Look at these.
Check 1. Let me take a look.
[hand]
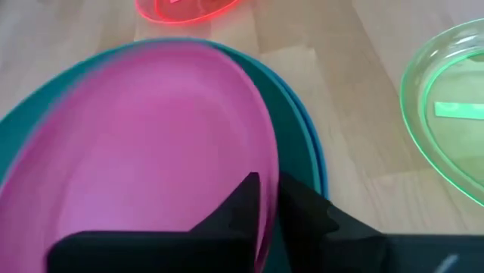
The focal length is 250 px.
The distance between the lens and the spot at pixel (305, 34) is 0.23 m.
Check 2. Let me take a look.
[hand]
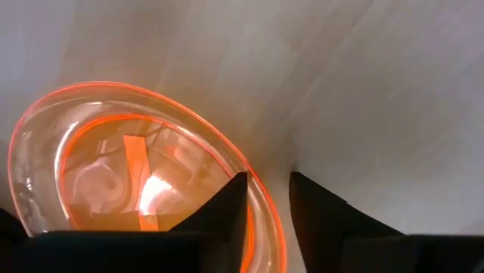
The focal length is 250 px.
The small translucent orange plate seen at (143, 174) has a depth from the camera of 0.13 m.
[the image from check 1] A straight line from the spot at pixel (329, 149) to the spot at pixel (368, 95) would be 0.05 m long.
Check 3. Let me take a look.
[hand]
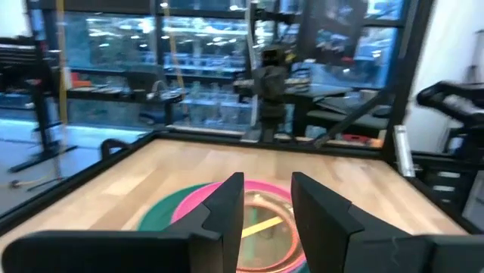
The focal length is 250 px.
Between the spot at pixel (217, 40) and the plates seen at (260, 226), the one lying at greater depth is the spot at pixel (217, 40).
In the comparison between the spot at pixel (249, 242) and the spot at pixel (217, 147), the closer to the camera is the spot at pixel (249, 242).
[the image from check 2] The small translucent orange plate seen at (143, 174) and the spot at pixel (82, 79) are 0.06 m apart.
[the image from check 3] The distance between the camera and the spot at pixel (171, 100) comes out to 2.17 m.
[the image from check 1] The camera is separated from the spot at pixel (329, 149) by 0.17 m.
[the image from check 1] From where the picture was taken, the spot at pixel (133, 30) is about 0.28 m away.
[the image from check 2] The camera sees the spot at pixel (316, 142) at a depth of 0.11 m.
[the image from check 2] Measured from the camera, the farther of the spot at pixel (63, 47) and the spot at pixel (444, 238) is the spot at pixel (63, 47).
